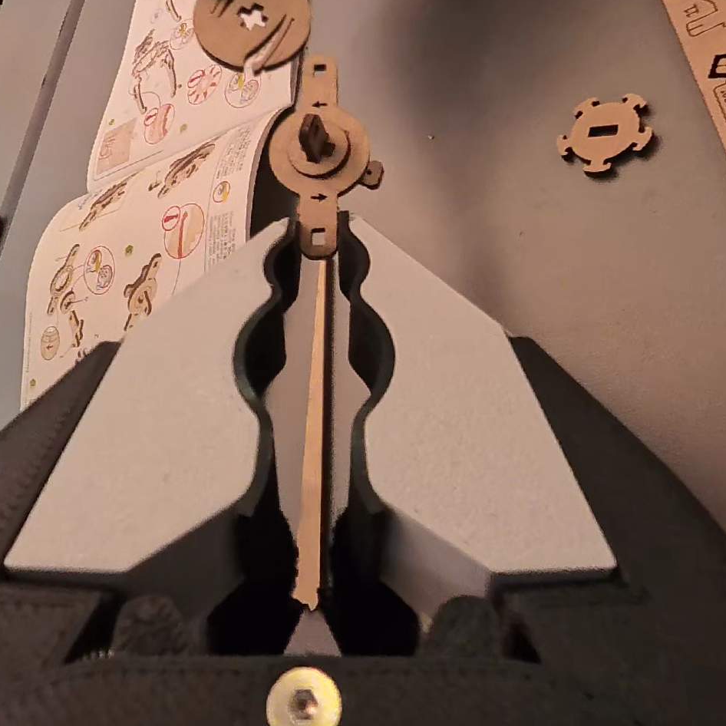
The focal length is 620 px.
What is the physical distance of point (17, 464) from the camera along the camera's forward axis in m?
0.075

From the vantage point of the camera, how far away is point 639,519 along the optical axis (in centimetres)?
7.4

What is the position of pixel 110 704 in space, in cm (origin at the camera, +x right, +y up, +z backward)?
(-2.1, -2.7, -5.4)

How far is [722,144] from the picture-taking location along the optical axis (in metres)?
0.144

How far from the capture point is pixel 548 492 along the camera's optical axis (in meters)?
0.076

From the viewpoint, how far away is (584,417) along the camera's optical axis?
0.281 ft

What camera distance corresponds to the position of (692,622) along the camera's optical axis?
0.217 feet

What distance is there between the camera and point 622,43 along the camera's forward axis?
0.164m

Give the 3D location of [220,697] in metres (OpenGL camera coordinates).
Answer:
(-0.012, -0.027, -0.055)

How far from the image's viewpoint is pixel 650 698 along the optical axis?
2.39 inches

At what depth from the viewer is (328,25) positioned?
23.7cm
